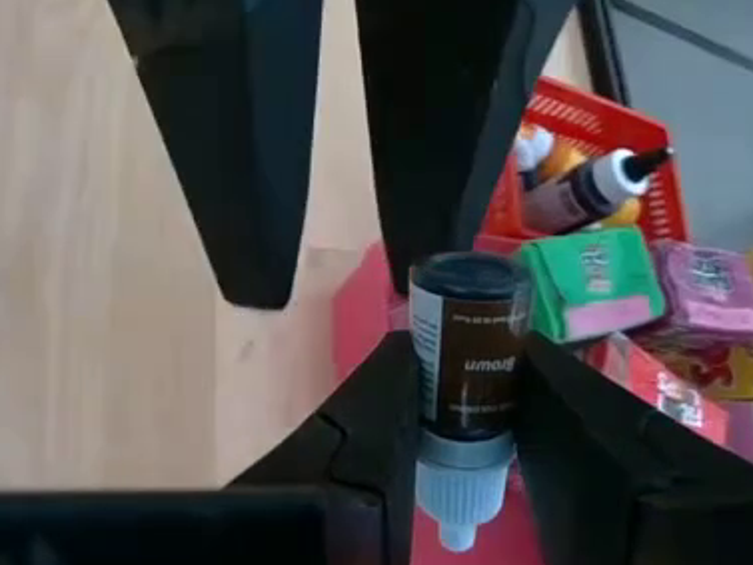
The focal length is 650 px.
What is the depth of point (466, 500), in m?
0.098
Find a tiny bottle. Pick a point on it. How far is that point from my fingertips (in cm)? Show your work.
Where the fingertips would meet: pixel (459, 357), depth ≈ 10.9 cm
Tiny bottle: pixel (582, 196), depth ≈ 35.8 cm
Ahead = object depth - fingertip depth = 35.8 - 10.9 = 24.9 cm
Right of the fingertips ≈ 9.2 cm
Down from the fingertips ≈ -4.6 cm
Total distance = √(ahead² + right² + down²) = √(24.9² + 9.2² + (-4.6)²) = 26.9 cm
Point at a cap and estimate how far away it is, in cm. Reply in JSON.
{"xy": [462, 466], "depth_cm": 9.6}
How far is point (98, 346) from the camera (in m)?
0.275
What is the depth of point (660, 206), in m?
0.442
